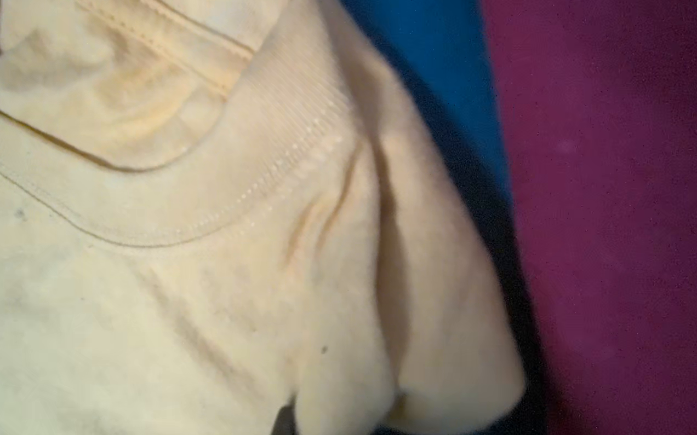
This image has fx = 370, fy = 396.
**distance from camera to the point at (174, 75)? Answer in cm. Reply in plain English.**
From where the picture was taken, the point at (174, 75) is about 9.3cm away.

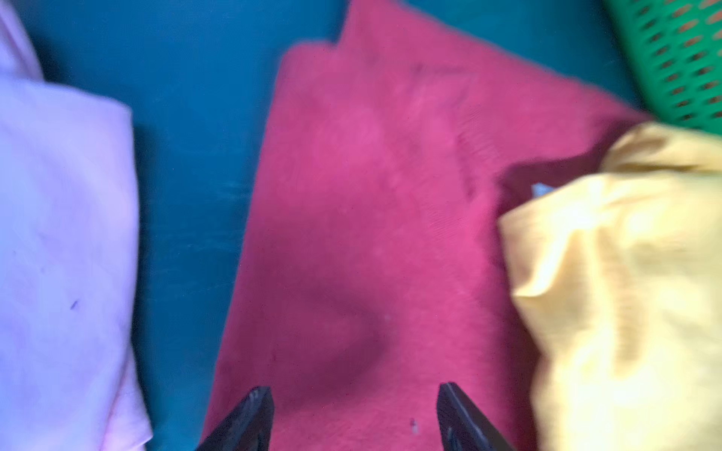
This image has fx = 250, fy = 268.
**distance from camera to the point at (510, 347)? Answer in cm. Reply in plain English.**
From where the picture was taken, the point at (510, 347) is about 13.3cm away.

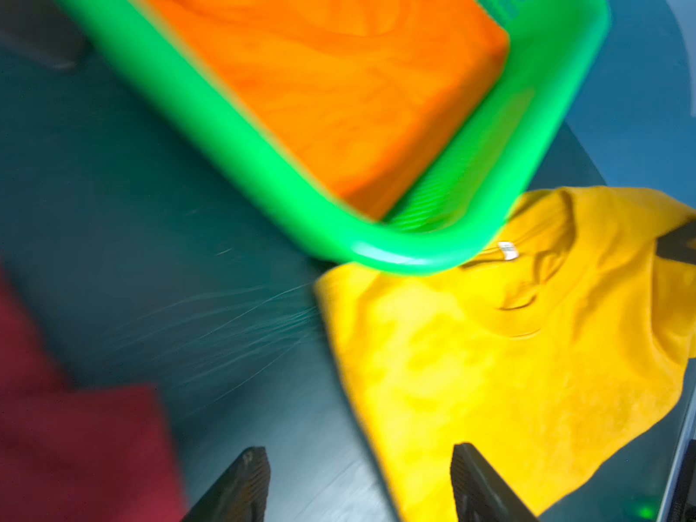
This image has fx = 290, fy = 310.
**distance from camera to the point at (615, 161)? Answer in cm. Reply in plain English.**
From where the picture was taken, the point at (615, 161) is about 36.0cm away.

